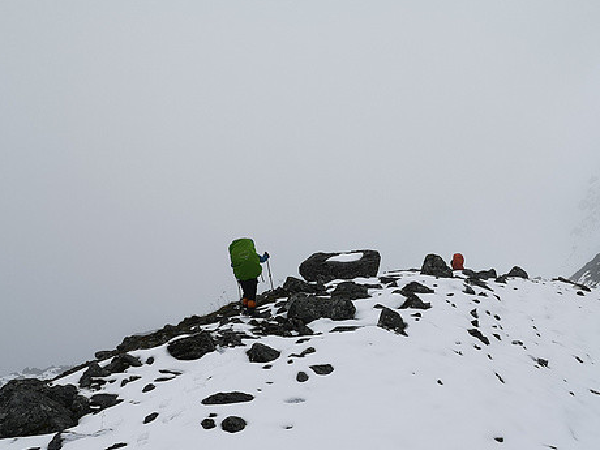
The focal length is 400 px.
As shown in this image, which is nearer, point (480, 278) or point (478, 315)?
point (478, 315)

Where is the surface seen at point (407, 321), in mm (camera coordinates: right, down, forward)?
(3311, 3009, 11761)

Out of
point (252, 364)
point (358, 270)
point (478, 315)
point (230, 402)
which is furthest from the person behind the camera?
point (358, 270)

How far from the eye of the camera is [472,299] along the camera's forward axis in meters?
15.6

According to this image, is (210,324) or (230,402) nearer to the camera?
(230,402)

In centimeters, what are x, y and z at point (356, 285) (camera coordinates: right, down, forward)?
(236, 255, 1602)

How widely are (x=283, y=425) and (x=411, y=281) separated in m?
11.7

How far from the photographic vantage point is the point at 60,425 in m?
8.07

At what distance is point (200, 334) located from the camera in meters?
11.0

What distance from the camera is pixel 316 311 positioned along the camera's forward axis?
12.6 metres

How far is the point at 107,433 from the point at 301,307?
6.67 m

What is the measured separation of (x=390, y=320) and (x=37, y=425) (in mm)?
8595

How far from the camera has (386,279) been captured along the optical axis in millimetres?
18071

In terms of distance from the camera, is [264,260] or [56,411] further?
[264,260]

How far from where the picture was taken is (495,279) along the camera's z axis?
834 inches

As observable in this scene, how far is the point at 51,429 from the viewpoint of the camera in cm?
804

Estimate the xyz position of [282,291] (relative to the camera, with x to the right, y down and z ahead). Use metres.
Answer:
(-0.74, 3.09, 17.76)

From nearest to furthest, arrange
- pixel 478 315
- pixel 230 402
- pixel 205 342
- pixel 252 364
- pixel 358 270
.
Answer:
pixel 230 402
pixel 252 364
pixel 205 342
pixel 478 315
pixel 358 270

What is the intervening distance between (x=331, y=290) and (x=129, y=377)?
8.48m

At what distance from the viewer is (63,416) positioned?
8.34 metres

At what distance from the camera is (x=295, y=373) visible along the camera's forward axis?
27.6 feet

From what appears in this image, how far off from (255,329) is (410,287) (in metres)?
6.55

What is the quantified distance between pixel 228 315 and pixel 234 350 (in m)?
4.86
